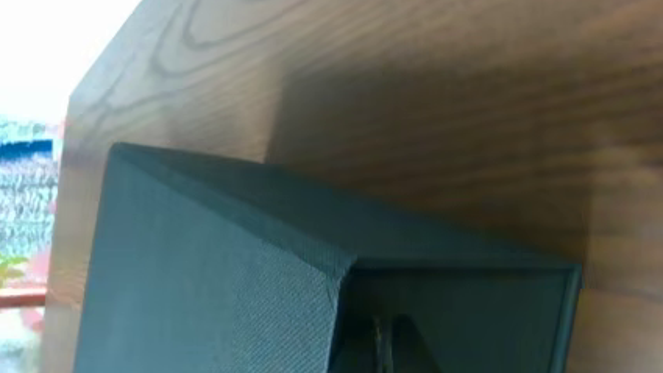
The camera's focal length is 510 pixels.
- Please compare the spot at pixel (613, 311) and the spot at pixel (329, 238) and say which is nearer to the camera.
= spot at pixel (329, 238)
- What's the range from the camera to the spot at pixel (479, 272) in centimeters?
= 11
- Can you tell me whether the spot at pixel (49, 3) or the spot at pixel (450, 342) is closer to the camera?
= spot at pixel (450, 342)
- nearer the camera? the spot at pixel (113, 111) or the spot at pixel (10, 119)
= spot at pixel (113, 111)
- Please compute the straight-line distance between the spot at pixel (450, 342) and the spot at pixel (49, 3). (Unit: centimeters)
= 78
